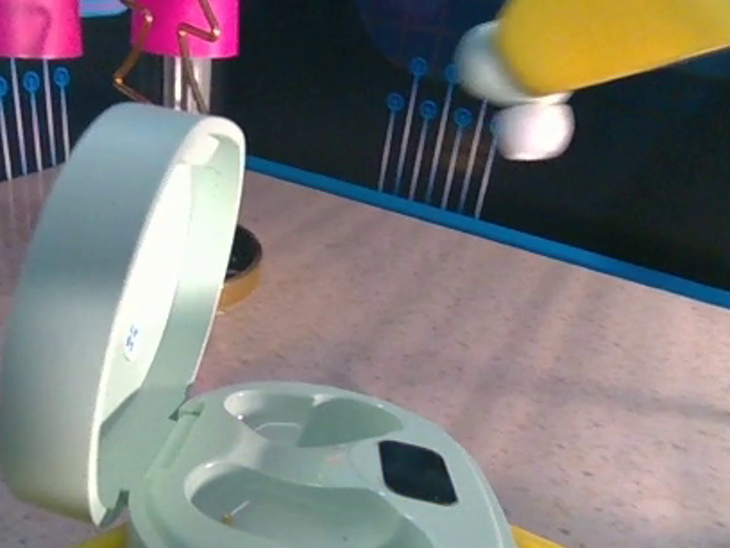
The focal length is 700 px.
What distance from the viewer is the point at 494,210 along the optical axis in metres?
0.72

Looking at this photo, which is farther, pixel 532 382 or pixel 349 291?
pixel 349 291

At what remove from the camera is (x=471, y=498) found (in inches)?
3.09

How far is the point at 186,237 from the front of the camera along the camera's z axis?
0.321ft

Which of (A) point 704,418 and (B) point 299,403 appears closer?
(B) point 299,403

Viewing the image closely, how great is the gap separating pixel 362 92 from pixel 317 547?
28.00 inches

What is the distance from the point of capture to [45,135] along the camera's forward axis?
0.67 m

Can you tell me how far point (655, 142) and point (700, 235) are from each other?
93mm

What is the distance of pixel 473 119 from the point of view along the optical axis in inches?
27.70

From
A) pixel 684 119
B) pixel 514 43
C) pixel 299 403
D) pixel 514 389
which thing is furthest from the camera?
pixel 684 119

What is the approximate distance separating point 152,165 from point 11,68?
647 millimetres

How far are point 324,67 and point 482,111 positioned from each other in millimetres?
177

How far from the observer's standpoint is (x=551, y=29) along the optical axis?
0.12 metres

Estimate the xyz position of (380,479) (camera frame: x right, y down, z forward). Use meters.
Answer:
(0.002, 0.023, 0.077)

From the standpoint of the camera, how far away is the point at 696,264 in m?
0.66

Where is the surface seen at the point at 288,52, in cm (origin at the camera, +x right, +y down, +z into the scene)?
(-8.4, -23.8, 76.3)

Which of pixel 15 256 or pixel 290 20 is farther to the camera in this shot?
pixel 290 20

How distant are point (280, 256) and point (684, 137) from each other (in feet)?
1.20

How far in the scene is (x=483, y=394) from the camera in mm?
429

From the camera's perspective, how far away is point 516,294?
566 mm

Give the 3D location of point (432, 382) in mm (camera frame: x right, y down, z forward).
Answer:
(41, 68, 435)

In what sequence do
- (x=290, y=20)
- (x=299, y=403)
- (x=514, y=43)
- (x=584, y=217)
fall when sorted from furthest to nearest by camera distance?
(x=290, y=20) > (x=584, y=217) > (x=514, y=43) > (x=299, y=403)

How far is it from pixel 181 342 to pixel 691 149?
62.6cm
